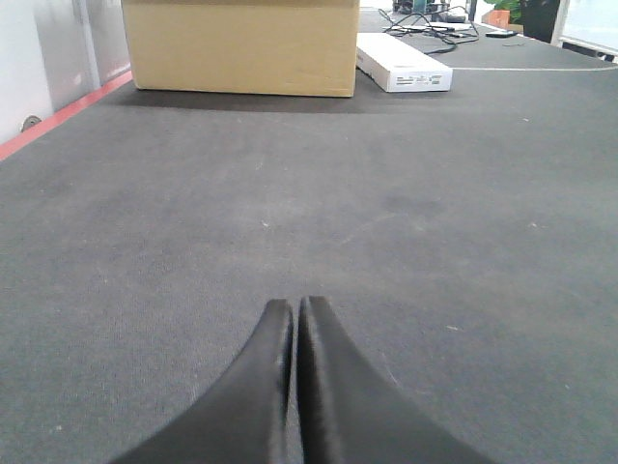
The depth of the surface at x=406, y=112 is 35.0 in.
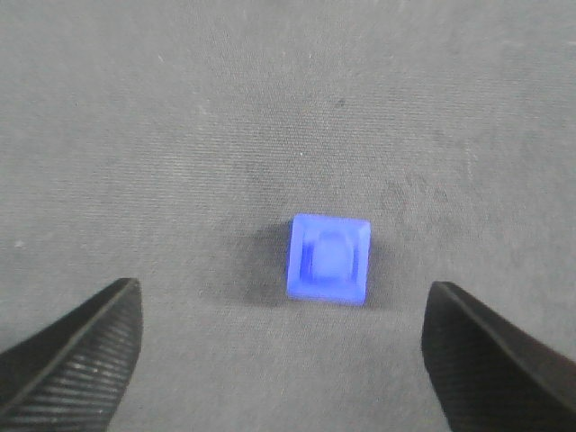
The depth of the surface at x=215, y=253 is 13.0 in.
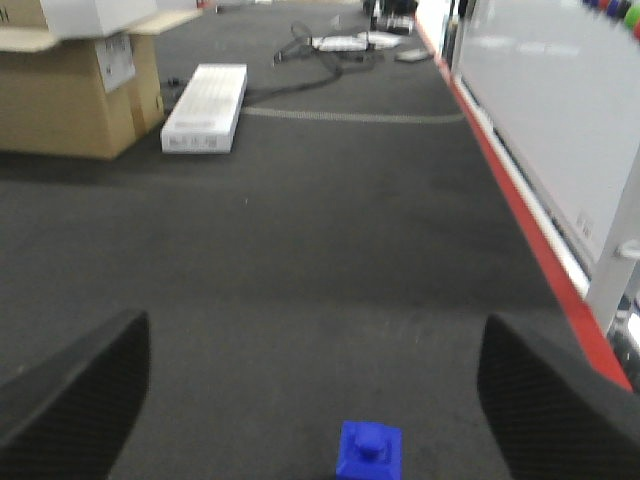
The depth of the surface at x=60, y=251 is 28.3 in.
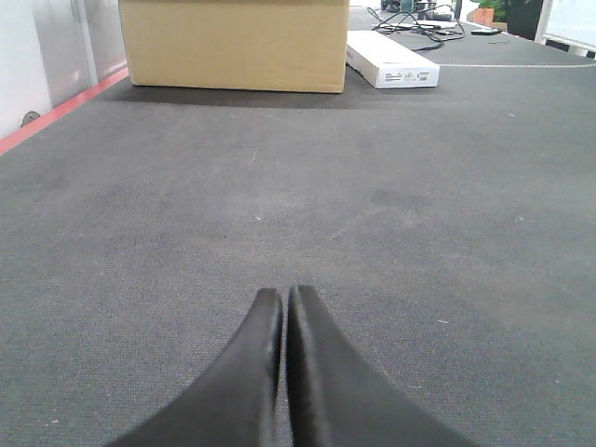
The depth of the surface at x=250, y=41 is 36.8 in.
